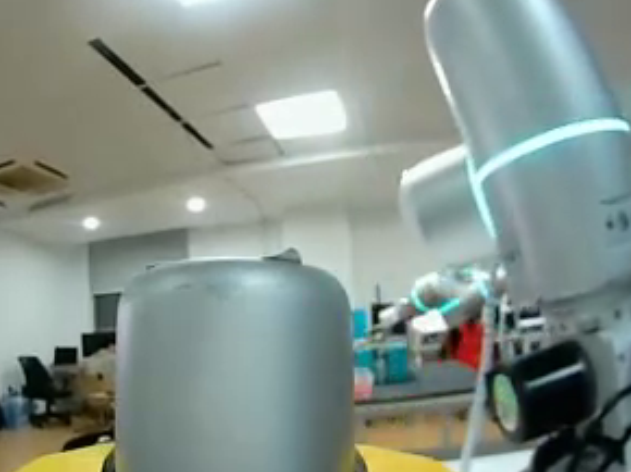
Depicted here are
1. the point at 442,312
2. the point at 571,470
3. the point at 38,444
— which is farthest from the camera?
the point at 38,444

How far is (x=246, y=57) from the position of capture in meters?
2.67

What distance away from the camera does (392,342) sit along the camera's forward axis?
1946 millimetres

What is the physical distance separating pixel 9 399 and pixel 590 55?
18.291ft

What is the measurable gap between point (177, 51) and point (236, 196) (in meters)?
2.50

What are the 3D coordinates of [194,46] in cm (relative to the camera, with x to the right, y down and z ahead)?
(-67.4, -111.9, 247.5)

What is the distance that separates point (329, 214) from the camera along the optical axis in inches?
211.06

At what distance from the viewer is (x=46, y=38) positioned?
6.728 ft

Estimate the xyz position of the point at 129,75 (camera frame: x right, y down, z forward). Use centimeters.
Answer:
(-112.9, -102.4, 258.9)

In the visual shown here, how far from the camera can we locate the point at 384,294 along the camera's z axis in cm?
507.1

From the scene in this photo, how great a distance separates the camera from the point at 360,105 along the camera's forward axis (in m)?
3.42

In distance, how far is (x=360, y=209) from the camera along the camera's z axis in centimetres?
533.3

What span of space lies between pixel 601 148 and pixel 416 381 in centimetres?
184.2

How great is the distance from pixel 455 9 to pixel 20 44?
8.694 ft

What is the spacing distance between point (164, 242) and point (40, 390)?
241.9 centimetres

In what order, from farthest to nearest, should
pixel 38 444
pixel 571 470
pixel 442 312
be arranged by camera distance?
1. pixel 38 444
2. pixel 442 312
3. pixel 571 470

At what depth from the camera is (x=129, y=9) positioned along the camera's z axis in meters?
2.04

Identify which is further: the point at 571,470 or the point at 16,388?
the point at 16,388

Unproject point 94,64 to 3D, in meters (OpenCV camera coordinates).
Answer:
(-1.290, -1.059, 2.409)

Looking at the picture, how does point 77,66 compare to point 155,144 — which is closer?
point 77,66

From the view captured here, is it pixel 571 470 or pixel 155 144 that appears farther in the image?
pixel 155 144

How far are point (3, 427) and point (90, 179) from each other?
9.643ft

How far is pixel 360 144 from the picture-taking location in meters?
4.14
